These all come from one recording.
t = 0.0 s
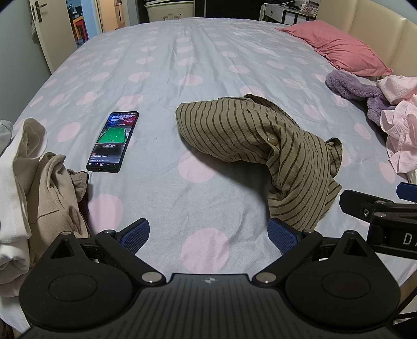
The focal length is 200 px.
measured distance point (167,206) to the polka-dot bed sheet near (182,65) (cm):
49.1
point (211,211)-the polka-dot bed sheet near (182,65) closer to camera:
point (211,211)
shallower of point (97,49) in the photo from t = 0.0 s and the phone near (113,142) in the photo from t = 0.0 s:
phone near (113,142) in the photo from t = 0.0 s
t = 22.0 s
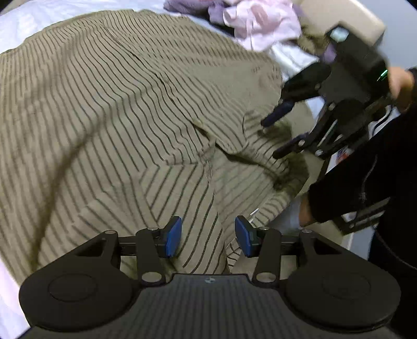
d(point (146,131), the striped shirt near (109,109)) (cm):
6.0
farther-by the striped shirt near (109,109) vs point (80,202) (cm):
5.8
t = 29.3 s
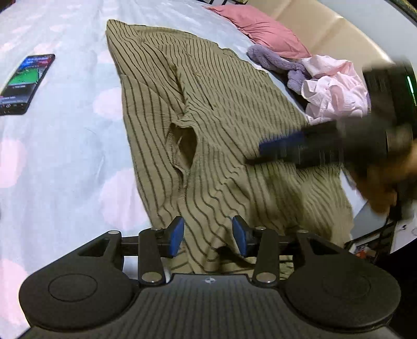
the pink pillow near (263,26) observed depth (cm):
84.6
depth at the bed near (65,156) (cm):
17.8
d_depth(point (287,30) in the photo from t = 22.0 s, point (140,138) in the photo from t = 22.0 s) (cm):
23.8
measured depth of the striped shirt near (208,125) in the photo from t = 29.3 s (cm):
28.6
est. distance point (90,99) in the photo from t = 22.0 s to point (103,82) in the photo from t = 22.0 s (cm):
3.9
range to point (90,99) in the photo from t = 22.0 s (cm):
22.0
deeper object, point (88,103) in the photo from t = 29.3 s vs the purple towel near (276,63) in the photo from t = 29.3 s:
purple towel near (276,63) in the photo from t = 29.3 s
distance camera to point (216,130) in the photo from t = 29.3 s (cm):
28.8
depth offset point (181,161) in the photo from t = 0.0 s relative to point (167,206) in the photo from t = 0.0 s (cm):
4.7
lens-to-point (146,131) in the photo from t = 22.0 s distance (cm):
22.3
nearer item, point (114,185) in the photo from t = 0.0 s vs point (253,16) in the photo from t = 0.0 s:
point (114,185) in the photo from t = 0.0 s
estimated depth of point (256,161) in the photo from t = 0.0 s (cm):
27.3
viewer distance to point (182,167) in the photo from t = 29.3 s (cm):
22.9
